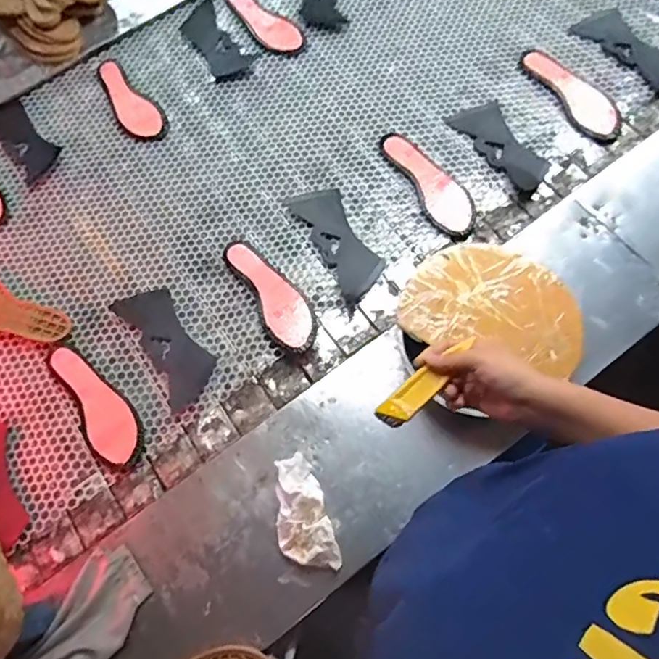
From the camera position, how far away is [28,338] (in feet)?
2.718

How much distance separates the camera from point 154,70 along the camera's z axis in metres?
1.018

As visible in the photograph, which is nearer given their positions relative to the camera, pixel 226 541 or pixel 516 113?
pixel 226 541

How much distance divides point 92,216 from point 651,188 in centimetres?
95.2

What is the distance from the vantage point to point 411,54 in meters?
0.997

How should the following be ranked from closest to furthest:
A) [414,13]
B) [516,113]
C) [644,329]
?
[644,329]
[516,113]
[414,13]

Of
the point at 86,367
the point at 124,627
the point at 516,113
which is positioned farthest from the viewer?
the point at 516,113

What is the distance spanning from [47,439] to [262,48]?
82.1 centimetres

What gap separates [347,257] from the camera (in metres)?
0.850

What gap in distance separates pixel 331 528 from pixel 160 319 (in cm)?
42.5

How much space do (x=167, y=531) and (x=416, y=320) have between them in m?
0.445

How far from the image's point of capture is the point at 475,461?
0.702m

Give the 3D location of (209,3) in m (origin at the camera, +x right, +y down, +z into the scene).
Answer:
(-0.249, -0.679, 1.059)

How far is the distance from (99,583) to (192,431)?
22.4cm

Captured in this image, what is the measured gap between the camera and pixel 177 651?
2.145 ft

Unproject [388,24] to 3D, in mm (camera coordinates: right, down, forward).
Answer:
(121, -618, 1028)

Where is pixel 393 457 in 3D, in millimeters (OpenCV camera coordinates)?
(88, 176, 714)

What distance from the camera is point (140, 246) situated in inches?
35.32

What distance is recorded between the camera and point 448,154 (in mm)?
902

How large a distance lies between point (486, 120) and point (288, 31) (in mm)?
439

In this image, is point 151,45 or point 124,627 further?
point 151,45

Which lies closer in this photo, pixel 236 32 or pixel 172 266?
pixel 172 266

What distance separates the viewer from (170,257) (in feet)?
2.888
